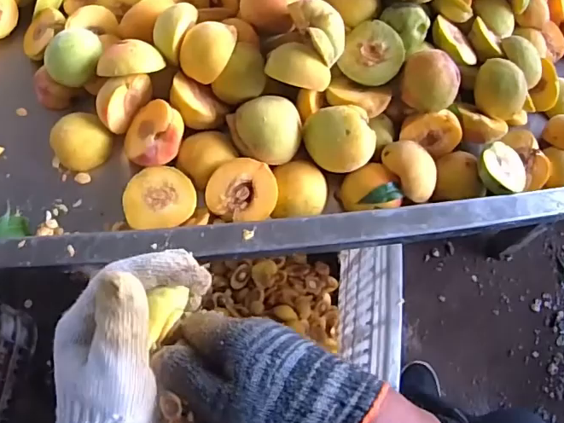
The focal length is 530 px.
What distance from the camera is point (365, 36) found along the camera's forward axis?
48.6 cm

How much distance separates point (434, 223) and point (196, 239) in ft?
0.657

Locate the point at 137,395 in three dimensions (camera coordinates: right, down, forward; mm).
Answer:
(-72, 99, 259)

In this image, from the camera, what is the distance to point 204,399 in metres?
0.268

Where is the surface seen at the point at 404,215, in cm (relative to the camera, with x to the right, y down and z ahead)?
(10.4, 0.4, 43.5)

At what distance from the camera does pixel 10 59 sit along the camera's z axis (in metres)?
0.520

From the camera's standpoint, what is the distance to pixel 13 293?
716 mm

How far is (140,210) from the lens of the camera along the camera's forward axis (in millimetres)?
443

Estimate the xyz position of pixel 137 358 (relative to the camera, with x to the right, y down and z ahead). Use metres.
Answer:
(-0.073, 0.079, 0.263)

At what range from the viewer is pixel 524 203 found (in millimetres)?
460

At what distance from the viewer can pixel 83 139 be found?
459mm

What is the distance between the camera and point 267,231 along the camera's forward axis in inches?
16.54

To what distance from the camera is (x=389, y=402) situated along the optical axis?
27.0cm

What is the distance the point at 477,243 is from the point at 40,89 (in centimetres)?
81.4
